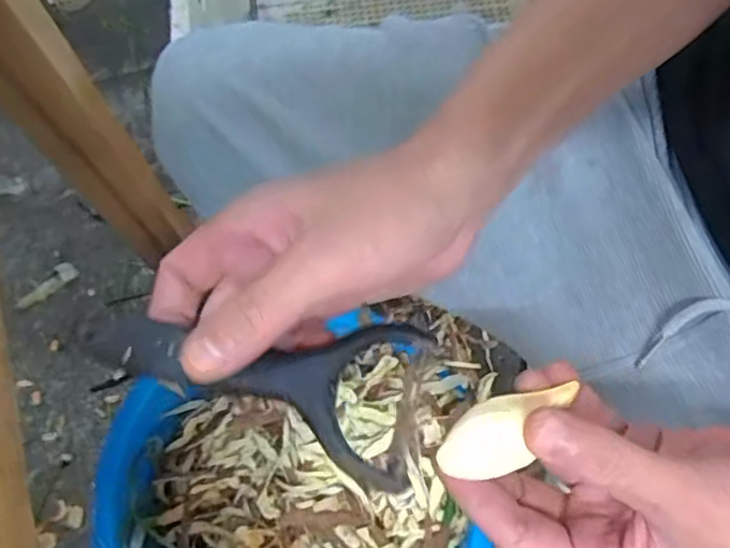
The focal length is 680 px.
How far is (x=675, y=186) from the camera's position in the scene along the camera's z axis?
1.279ft

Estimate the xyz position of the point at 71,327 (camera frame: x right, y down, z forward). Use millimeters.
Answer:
(-412, 75, 961)

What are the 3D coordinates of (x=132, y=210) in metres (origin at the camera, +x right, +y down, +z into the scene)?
(-0.237, -0.065, 0.699)

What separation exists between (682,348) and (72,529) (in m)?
0.82

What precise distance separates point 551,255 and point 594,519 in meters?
0.18

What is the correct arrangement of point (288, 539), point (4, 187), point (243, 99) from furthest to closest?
point (4, 187)
point (288, 539)
point (243, 99)

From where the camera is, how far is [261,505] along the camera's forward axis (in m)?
0.65

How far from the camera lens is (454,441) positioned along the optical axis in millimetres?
260

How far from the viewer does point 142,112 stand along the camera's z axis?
1105 millimetres

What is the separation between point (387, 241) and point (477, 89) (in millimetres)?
80

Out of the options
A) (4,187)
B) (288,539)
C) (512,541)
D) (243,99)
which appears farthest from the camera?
(4,187)

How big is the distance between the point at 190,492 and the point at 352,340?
19.41 inches

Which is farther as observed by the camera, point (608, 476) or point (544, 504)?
point (544, 504)

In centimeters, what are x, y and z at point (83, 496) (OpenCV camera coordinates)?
(-37.9, 30.0, 92.2)

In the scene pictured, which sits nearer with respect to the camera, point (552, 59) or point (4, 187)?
point (552, 59)

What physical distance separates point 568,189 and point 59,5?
1099 mm

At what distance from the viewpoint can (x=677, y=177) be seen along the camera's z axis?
0.39m

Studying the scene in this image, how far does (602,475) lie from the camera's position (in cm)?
25.0

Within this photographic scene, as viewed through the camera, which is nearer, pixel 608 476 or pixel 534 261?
pixel 608 476

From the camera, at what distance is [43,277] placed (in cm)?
100.5

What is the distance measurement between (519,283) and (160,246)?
1.504 feet

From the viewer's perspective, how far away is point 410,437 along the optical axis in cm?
62.4

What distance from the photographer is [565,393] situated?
10.95 inches
